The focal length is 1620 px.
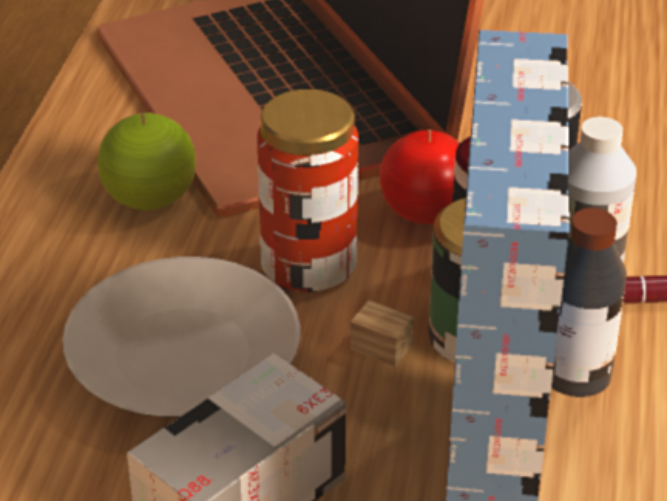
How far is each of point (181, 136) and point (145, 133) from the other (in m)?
0.03

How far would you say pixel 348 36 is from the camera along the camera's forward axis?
1544 millimetres

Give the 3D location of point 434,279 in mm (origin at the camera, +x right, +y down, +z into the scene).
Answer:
(73, 21, 1179)

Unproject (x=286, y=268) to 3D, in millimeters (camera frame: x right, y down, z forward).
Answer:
(-36, 14, 1252)

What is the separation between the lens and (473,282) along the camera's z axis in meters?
0.86

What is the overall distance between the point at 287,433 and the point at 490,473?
0.15 m

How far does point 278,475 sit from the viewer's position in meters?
1.05

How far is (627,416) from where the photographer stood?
1167mm

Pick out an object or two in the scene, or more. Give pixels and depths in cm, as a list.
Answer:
- laptop [326,23]: 156.2 cm
- box [507,317]: 87.5 cm
- bottle [589,306]: 112.8 cm

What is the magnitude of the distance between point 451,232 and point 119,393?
0.26 meters

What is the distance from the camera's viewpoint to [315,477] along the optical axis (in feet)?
3.56

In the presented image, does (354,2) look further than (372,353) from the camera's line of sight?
Yes

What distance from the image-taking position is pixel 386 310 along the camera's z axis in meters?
1.21

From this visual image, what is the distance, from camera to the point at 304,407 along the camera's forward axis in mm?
1066

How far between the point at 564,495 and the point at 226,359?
0.27m

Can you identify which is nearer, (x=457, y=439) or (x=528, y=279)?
(x=528, y=279)

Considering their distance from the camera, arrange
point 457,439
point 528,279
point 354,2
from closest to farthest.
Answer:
1. point 528,279
2. point 457,439
3. point 354,2

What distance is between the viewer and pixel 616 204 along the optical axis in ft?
4.07
